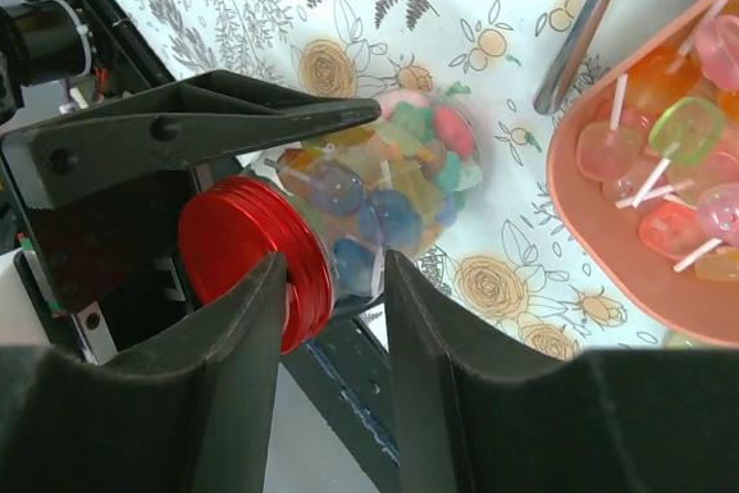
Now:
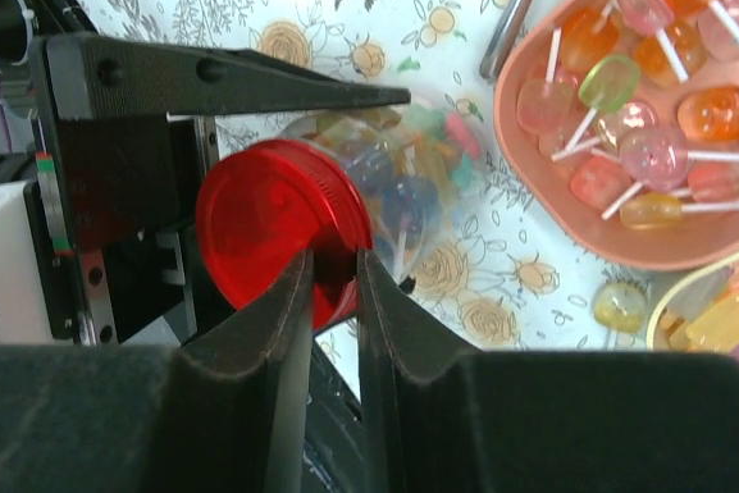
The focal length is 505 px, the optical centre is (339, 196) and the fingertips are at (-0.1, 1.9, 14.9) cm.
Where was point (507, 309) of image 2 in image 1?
[570, 336]
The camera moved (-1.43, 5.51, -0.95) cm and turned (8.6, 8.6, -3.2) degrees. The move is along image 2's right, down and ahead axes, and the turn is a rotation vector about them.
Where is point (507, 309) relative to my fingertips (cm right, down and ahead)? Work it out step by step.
In image 1: (570, 336)
Lens distortion: small
Corrected for the turn = (570, 336) rotated by (-8.6, -8.6, 3.2) degrees = (483, 422)
Parallax in y = 422 - 309 = 113 px
Pixels from centre = 422 - 196 = 226 px
Depth = (focal length * move down - pixels from centre * move ahead) / parallax = (505 * 5.51 - 226 * (-0.95)) / 113 = (2782.55 - (-214.7)) / 113 = 2997.25 / 113 = 26.5 cm
Right of the camera = (x - centre x) * depth / focal length = (507 - 339) * 26.5 / 505 = 8.8 cm
Down from the camera = (y - centre y) * depth / focal length = (309 - 196) * 26.5 / 505 = 5.9 cm
Offset = (right, down, depth) - fingertips = (8.8, 5.9, 26.5) - (-0.1, 1.9, 14.9) = (8.9, 4.0, 11.6) cm
Between the fingers? no
